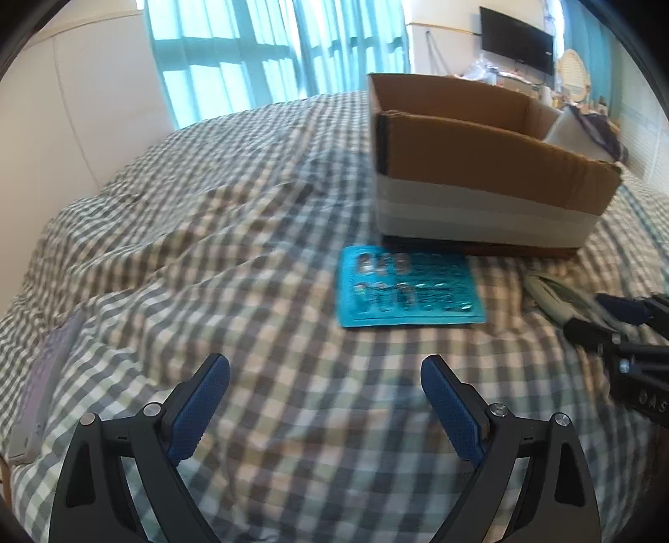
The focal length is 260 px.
distance camera to the point at 220,283	0.17 metres
camera distance difference the point at 254,137 vs the point at 540,313	0.25 metres
the point at 253,344 camera depth	0.14 metres
the point at 253,382 vs the point at 392,256 closest	the point at 253,382
the point at 399,335 camera range	0.15 metres
